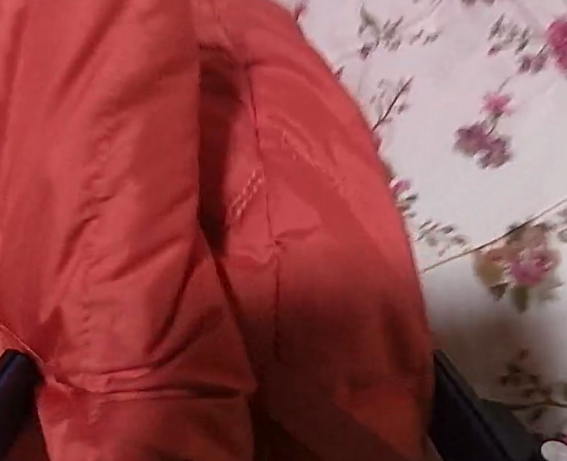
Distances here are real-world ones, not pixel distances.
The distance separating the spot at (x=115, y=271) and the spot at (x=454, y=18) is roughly 16 centimetres.
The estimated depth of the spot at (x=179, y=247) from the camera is 9 centimetres.
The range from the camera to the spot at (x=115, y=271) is 9 centimetres.
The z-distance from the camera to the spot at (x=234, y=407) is 9 centimetres.
